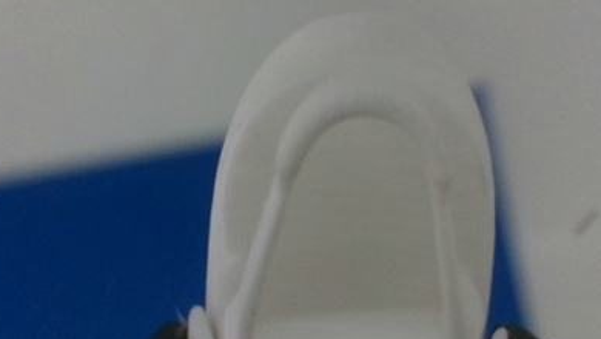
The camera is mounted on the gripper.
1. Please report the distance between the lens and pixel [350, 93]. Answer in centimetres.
Around 16.0 cm.
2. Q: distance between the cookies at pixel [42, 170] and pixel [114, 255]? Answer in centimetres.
Not in view.
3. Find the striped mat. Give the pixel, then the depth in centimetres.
No striped mat in view.
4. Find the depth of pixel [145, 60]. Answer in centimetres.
Around 18.4 cm.
